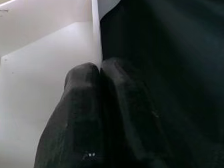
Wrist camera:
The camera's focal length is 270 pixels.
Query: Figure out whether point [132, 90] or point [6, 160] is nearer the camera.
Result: point [132, 90]
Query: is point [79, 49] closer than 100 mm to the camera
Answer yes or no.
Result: no
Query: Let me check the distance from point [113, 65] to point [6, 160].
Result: 76 mm
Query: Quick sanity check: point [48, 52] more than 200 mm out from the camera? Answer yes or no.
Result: no
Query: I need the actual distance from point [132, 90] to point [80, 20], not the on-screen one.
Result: 103 mm
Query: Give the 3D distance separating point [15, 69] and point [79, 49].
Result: 39 mm
